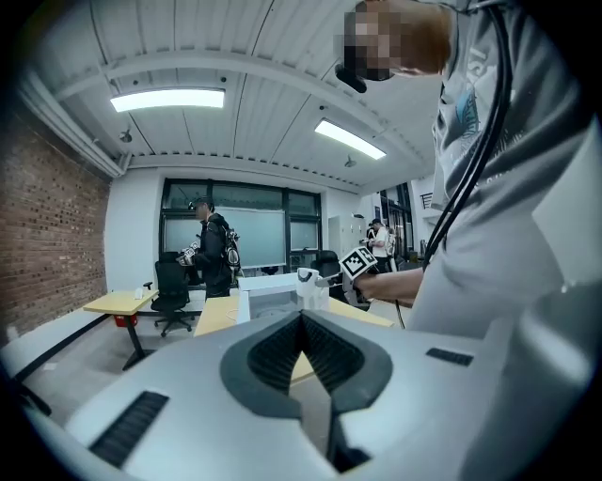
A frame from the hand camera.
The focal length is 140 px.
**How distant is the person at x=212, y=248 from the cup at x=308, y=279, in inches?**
Around 46.3 in.

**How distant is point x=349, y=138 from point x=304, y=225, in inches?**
Around 88.7 in.

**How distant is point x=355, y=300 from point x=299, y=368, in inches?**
Around 15.1 in.

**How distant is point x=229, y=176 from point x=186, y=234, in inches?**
Around 54.8 in.

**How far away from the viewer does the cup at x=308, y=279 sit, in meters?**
Around 0.451 m.

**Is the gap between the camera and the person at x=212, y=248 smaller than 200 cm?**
Yep.

